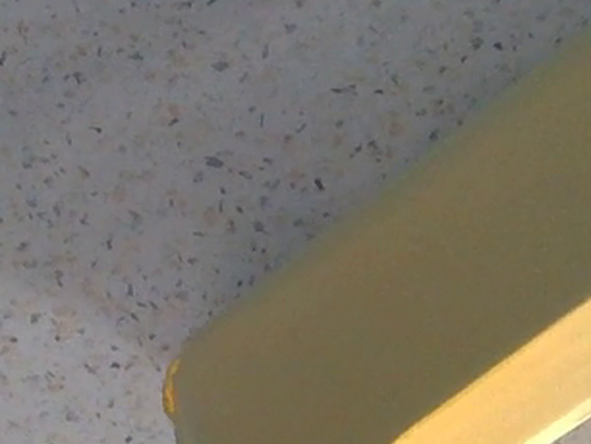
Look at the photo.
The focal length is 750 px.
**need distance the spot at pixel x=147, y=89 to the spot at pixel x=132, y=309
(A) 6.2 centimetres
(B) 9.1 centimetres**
A

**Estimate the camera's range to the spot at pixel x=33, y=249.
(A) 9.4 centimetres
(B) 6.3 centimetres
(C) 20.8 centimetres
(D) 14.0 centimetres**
C

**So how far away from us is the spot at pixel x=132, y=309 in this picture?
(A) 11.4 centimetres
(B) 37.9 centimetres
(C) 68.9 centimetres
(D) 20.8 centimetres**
D

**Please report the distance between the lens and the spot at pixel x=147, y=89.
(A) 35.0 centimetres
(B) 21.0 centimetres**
B

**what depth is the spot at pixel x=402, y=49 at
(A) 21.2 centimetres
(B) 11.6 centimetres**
A

